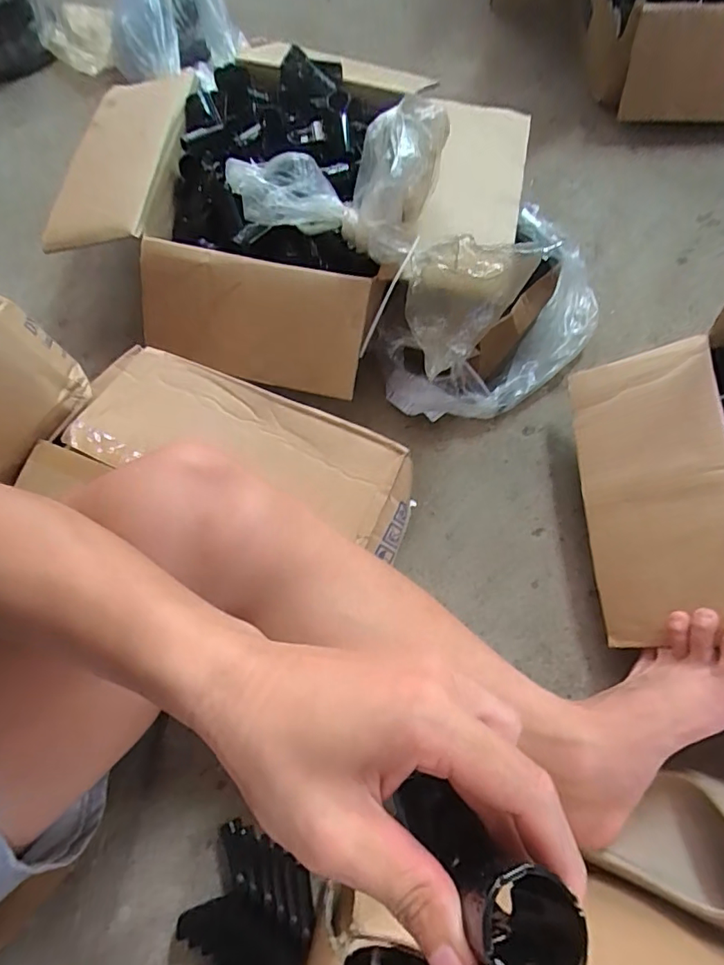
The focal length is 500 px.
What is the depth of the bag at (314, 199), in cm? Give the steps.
Edge pixels: (225, 175), (437, 175)
True size ~ 22.5 cm
Size in the image = 437 - 225 = 212 px
Depth = focal length * true size / size in the image = 500 * 22.5 / 212 = 53.1 cm
